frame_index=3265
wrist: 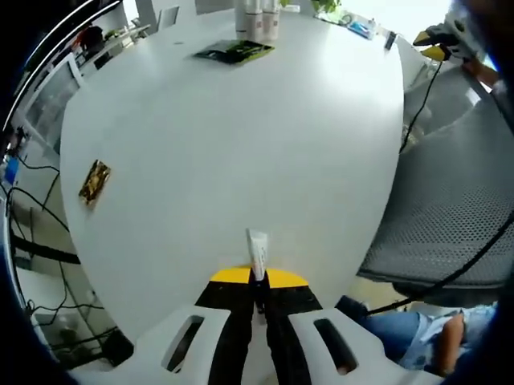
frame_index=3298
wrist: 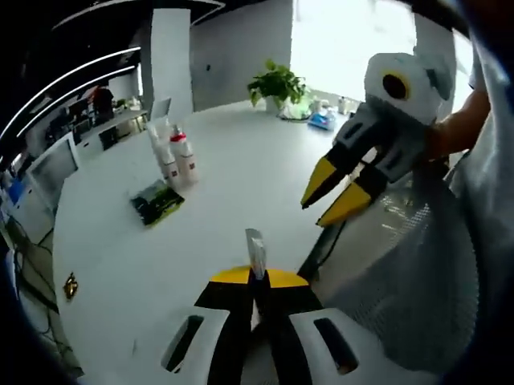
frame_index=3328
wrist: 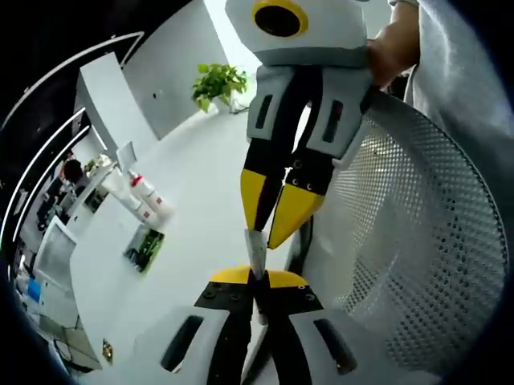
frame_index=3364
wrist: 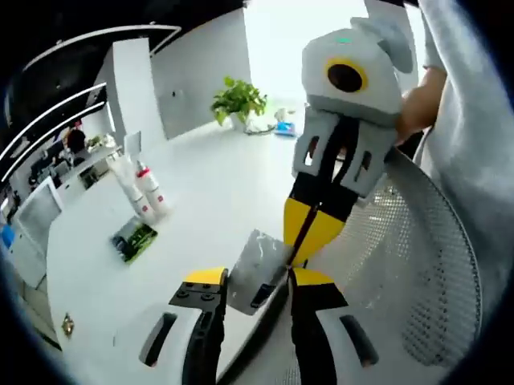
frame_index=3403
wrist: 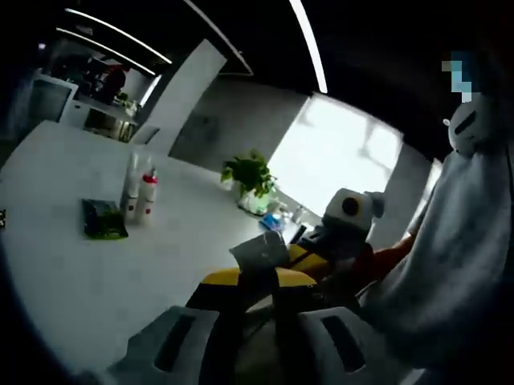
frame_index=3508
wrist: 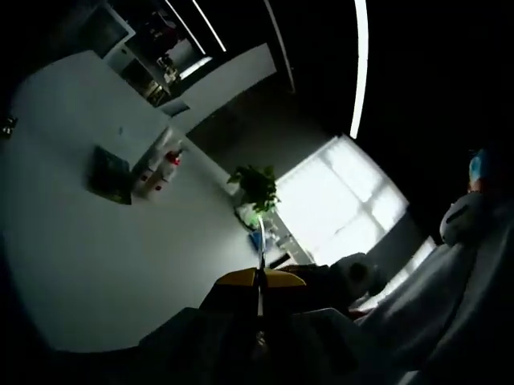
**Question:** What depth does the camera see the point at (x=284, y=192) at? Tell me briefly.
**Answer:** The depth is 2670 millimetres.

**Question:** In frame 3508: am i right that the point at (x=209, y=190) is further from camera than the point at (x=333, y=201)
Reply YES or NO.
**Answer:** NO

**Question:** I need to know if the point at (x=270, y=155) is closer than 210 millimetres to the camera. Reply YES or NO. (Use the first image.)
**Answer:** YES

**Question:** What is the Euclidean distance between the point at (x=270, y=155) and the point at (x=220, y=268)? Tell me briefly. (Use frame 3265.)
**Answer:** They're about 114 millimetres apart.

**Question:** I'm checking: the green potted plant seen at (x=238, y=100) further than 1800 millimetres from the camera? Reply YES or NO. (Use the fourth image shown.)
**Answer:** NO

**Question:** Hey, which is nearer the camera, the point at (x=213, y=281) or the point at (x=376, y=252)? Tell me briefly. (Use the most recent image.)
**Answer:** I'd say the point at (x=213, y=281).

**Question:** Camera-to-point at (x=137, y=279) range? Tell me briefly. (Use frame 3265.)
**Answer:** Roughly 119 millimetres from the viewpoint.

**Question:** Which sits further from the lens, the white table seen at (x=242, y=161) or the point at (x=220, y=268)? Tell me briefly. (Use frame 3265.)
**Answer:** The white table seen at (x=242, y=161) sits farther back.

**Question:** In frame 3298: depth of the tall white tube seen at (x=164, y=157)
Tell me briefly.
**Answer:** The depth is 344 millimetres.

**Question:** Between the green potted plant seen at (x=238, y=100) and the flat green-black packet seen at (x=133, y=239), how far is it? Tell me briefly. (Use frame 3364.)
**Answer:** I'd say 940 millimetres.

